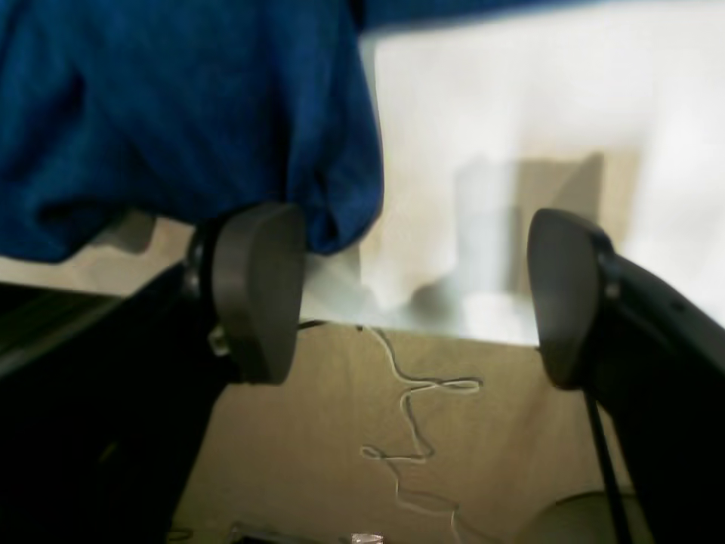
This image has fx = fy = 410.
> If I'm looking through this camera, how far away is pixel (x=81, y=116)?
13.5 cm
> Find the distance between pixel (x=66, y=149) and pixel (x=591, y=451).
128.2 cm
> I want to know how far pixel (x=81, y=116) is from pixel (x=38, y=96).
1.1 cm
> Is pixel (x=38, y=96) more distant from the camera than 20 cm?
no
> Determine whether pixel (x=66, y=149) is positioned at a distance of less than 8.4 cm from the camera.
no
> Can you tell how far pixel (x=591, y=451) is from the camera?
106.0 cm
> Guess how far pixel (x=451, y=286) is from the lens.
13.0 cm
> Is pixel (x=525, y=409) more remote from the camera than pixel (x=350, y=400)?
no
